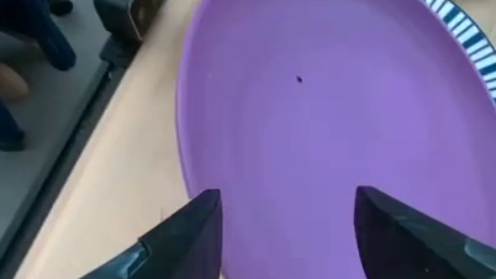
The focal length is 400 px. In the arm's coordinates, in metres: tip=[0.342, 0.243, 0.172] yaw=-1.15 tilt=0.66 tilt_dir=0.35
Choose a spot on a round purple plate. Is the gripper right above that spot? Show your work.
Round purple plate: at (333, 100)
Spot straight below the gripper: (270, 226)
Gap right in the image ~ 0.032 m
Gap up in the image ~ 0.059 m
Image right, in the arm's axes = (cos(yaw), sin(yaw)) = (cos(-1.15), sin(-1.15)) = (0.408, -0.913)
Image up, in the arm's axes = (-sin(yaw), cos(yaw)) = (0.913, 0.408)
Move = gap right * image right + gap up * image up = 0.032 * (0.408, -0.913) + 0.059 * (0.913, 0.408) = (0.067, -0.005) m
Target = tip + move = (0.342, 0.243) + (0.067, -0.005) = (0.409, 0.238) m
Length of the move = sqrt(0.067**2 + (-0.005)**2) = 0.067 m
Lined up (within 0.02 m)? 0.067 >= 0.02, so no
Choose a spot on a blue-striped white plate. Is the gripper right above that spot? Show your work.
Blue-striped white plate: at (485, 47)
Spot straight below the gripper: (270, 226)
Gap right in the image ~ 0.180 m
Gap up in the image ~ 0.148 m
Image right, in the arm's axes = (cos(yaw), sin(yaw)) = (cos(-1.15), sin(-1.15)) = (0.408, -0.913)
Image up, in the arm's axes = (-sin(yaw), cos(yaw)) = (0.913, 0.408)
Move = gap right * image right + gap up * image up = 0.180 * (0.408, -0.913) + 0.148 * (0.913, 0.408) = (0.209, -0.104) m
Target = tip + move = (0.342, 0.243) + (0.209, -0.104) = (0.551, 0.139) m
Length of the move = sqrt(0.209**2 + (-0.104)**2) = 0.233 m
Lined up (within 0.02 m)? 0.233 >= 0.02, so no
